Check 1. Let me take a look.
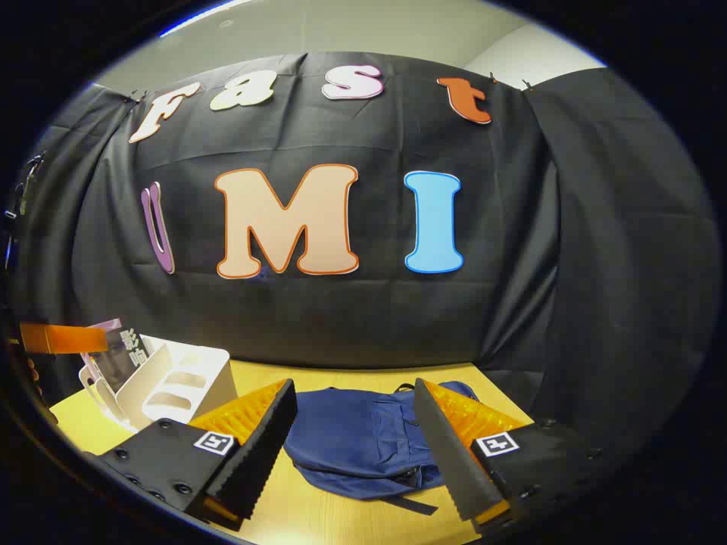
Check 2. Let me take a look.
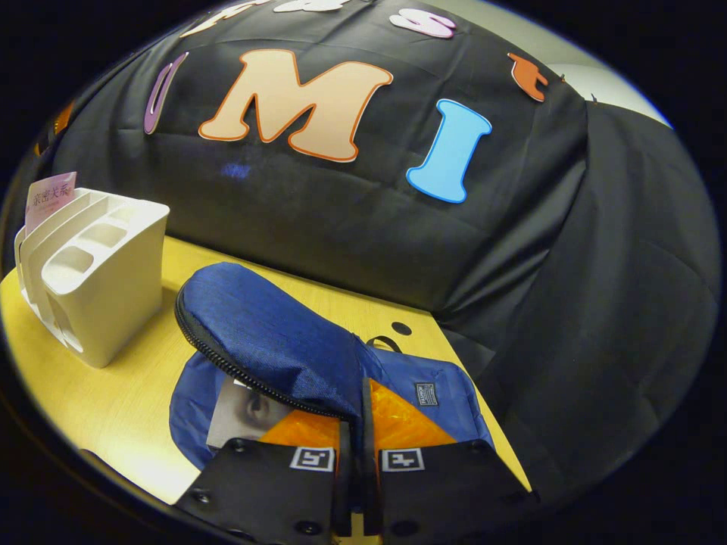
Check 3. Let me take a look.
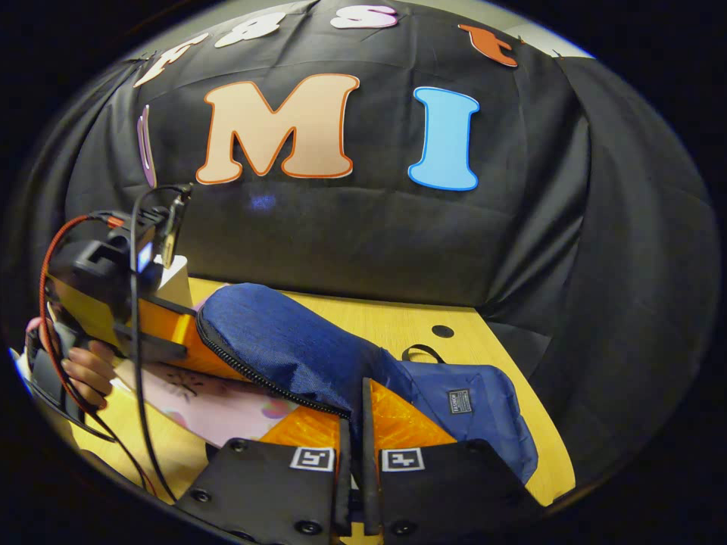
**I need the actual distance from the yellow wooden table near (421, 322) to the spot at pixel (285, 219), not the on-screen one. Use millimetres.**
Approximately 397 millimetres.

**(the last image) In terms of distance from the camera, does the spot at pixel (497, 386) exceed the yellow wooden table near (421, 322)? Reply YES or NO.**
NO

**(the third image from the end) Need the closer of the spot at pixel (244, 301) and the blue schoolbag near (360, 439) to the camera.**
The blue schoolbag near (360, 439), by the look of it.

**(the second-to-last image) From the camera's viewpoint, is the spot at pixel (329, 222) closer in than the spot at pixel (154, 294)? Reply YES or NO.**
NO

